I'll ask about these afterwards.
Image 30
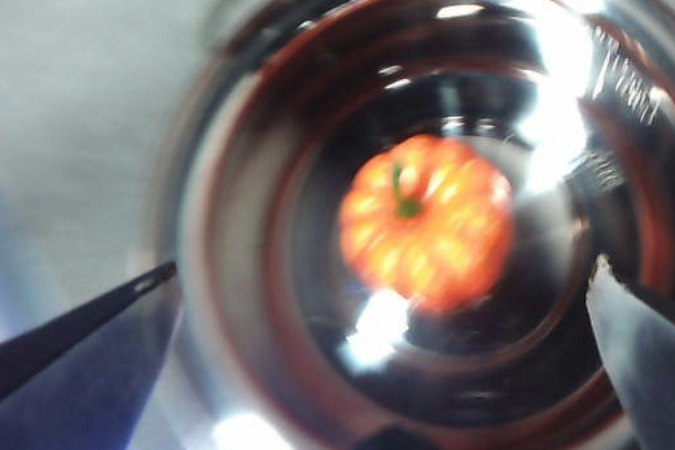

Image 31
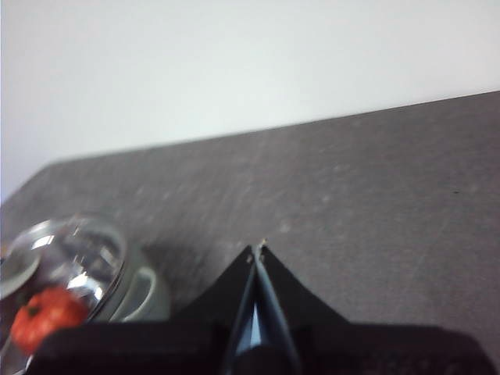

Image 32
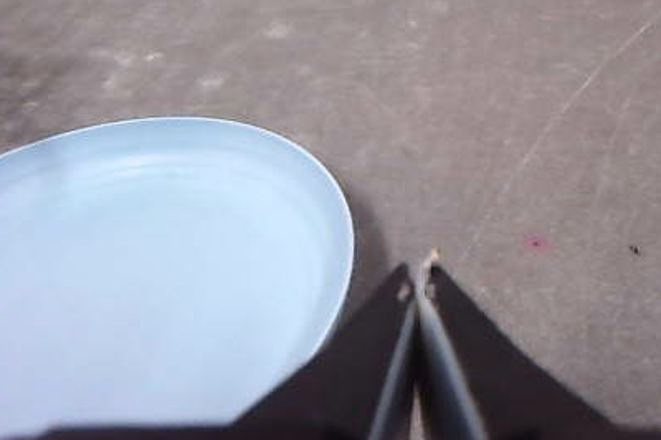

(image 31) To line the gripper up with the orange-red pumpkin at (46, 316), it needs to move 9 inches left.
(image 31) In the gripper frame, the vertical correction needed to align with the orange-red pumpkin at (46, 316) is 8 inches down.
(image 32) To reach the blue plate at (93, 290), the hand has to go left.
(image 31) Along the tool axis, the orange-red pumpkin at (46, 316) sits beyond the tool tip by 8 inches.
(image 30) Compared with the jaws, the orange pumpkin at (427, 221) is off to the right.
